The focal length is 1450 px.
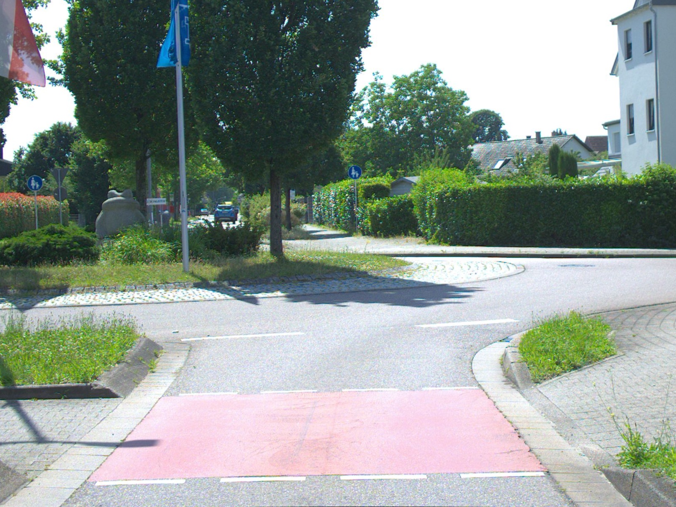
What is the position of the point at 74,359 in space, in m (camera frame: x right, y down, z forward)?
(-2.48, 0.99, 13.69)

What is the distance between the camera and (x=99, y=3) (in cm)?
3438

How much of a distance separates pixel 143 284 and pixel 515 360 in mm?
11451

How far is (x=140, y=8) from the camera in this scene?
33.8 m

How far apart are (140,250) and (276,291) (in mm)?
5588

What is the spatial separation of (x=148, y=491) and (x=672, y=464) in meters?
2.92

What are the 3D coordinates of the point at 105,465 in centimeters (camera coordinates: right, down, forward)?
(-147, 133, 918)

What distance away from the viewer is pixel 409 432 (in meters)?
10.3

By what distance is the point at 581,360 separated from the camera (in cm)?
1332

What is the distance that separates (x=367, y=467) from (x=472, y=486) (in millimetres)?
907

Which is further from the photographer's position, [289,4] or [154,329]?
[289,4]

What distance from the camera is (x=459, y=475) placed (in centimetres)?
861

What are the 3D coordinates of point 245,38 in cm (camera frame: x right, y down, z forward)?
(-175, -404, 2738)

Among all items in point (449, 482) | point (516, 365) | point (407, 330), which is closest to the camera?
point (449, 482)

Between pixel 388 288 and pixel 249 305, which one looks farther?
pixel 388 288

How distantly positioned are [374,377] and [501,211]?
1309 inches

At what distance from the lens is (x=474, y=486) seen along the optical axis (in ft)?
26.6

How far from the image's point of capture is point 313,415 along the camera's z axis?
11.4 meters

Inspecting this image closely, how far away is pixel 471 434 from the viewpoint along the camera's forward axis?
400 inches

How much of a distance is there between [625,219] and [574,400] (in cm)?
3262

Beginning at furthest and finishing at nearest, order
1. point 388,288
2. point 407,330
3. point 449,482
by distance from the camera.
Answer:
1. point 388,288
2. point 407,330
3. point 449,482

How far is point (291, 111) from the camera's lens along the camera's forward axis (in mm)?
27438

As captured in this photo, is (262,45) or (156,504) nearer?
(156,504)
